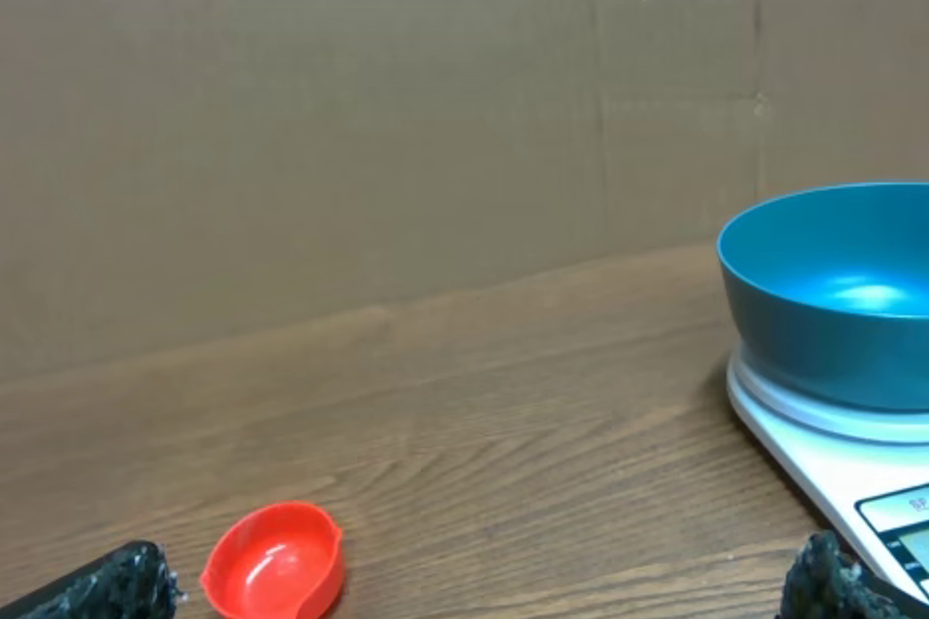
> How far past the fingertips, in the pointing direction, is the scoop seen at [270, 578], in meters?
~0.162 m
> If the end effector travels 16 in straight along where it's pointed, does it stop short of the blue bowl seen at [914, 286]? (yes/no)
no
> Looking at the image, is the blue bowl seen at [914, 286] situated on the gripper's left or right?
right
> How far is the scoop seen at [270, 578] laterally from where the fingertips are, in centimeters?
left by 10.5 cm
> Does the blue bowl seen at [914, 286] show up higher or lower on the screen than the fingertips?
higher
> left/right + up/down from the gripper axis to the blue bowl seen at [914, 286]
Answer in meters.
right by 0.253 m and down by 0.060 m
